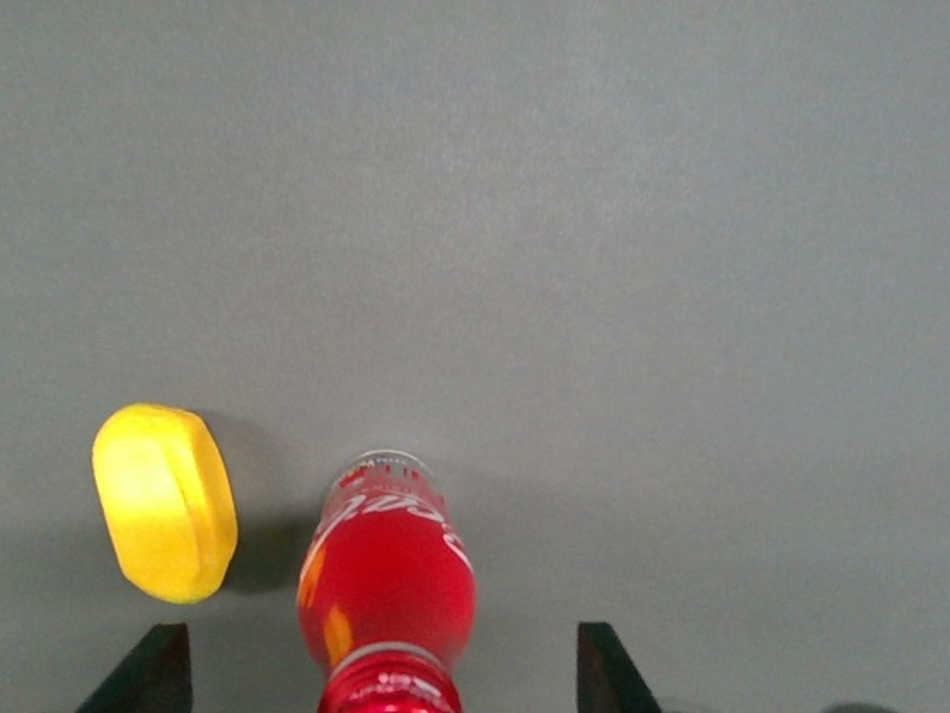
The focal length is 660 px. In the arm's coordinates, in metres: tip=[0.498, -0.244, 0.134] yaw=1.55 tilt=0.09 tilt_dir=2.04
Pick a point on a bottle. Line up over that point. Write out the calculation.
Bottle: pixel (384, 601)
Where the gripper would land: (375, 636)
Offset right in the image ≈ 0.003 m
Offset up in the image ≈ 0.012 m
Image right, in the arm's axes = (cos(yaw), sin(yaw)) = (cos(1.55), sin(1.55)) = (0.021, 1.000)
Image up, in the arm's axes = (-sin(yaw), cos(yaw)) = (-1.000, 0.021)
Move = offset right × image right + offset up × image up = 0.003 × (0.021, 1.000) + 0.012 × (-1.000, 0.021) = (-0.012, 0.003) m
Target = tip + move = (0.498, -0.244) + (-0.012, 0.003) = (0.486, -0.241) m
Distance to move = √((-0.012)² + 0.003²) = 0.012 m
Lined up to begin with (within 0.02 m)? 0.012 < 0.02, so yes
